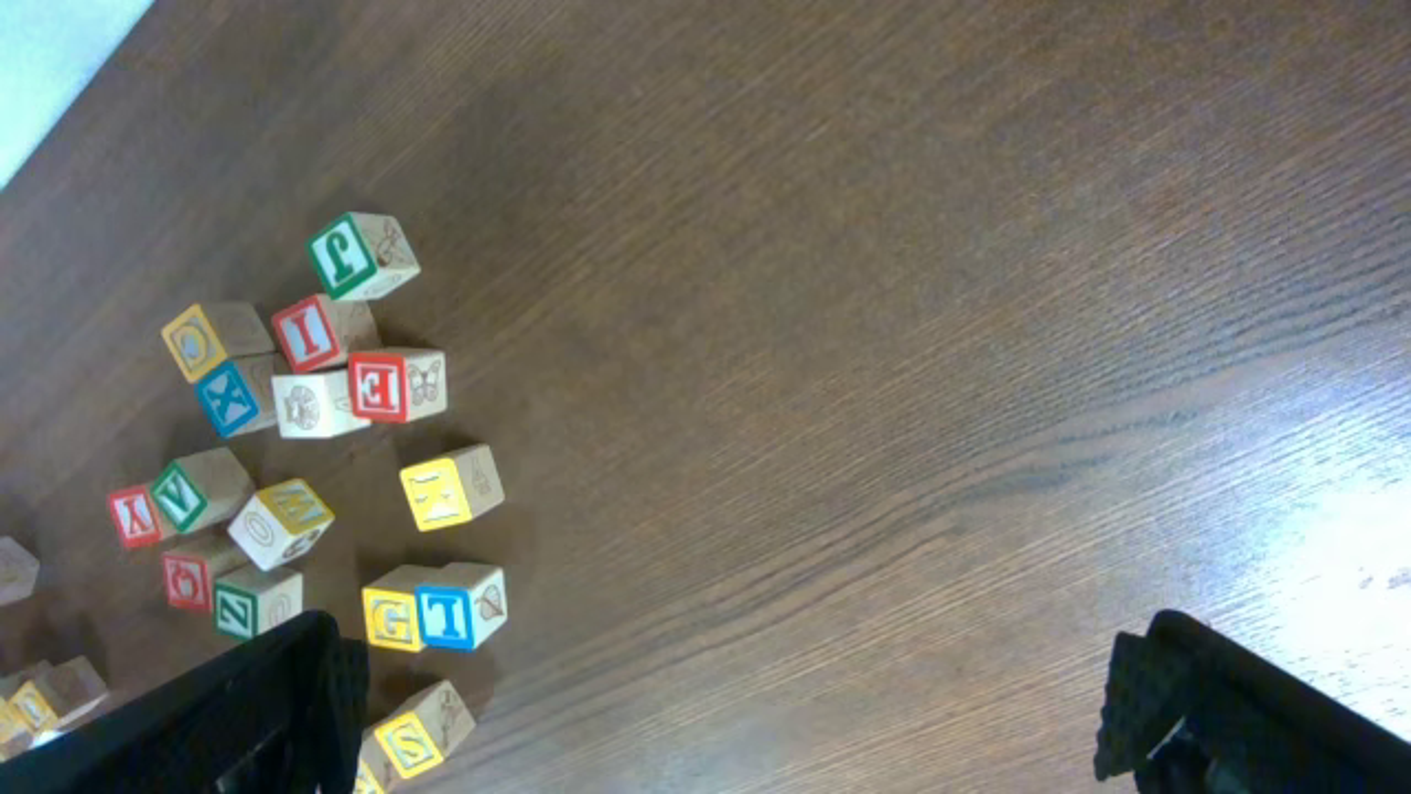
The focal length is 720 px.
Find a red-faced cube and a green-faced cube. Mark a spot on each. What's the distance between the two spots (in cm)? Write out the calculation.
Red-faced cube: at (393, 373), depth ~ 32.1 cm
Green-faced cube: at (360, 252), depth ~ 31.4 cm
Gap in the image plane ~ 5.5 cm
Depth gap = 32.1 - 31.4 = 0.7 cm
Straight-line distance = sqrt(gap in the image plane**2 + depth gap**2) = sqrt(5.5**2 + 0.7**2) = 5.5 cm
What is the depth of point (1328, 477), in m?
0.26
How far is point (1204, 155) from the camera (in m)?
0.25
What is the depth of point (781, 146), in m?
0.29
